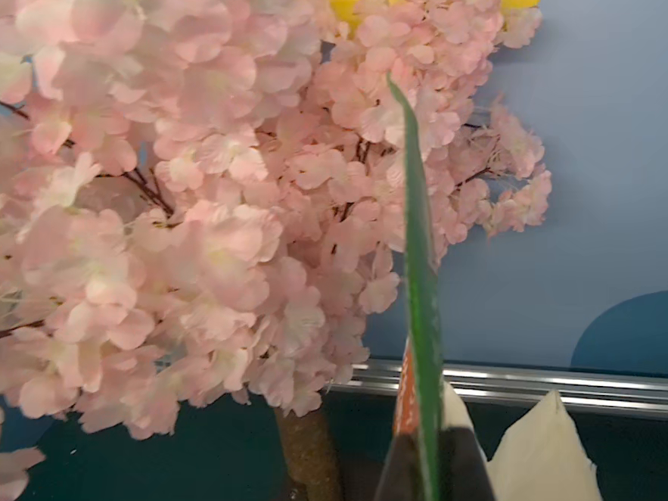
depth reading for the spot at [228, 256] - 25.3cm.
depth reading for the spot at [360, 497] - 67.6cm.
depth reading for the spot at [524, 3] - 45.2cm.
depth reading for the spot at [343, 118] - 39.6cm.
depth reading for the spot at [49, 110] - 32.2cm.
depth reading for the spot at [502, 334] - 66.6cm.
